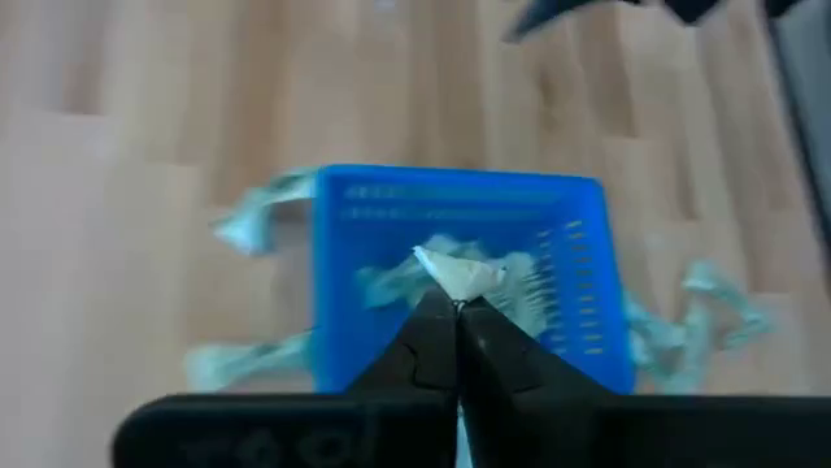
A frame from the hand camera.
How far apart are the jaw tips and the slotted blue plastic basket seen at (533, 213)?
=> 155 mm.
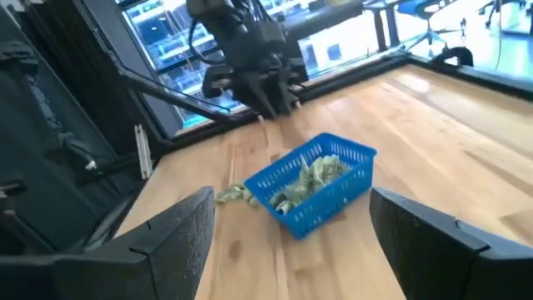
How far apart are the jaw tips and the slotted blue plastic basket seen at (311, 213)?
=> 229 mm.
